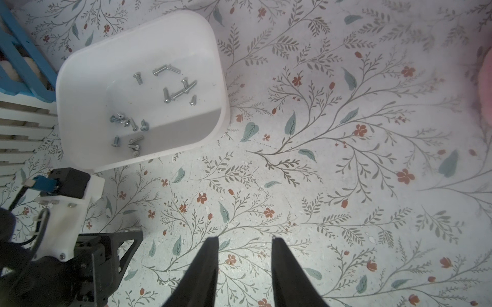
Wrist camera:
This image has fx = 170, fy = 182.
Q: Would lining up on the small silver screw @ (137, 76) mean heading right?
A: No
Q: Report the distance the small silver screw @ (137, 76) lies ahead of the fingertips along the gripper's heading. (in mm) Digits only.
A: 240
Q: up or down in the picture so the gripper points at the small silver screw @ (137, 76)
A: up
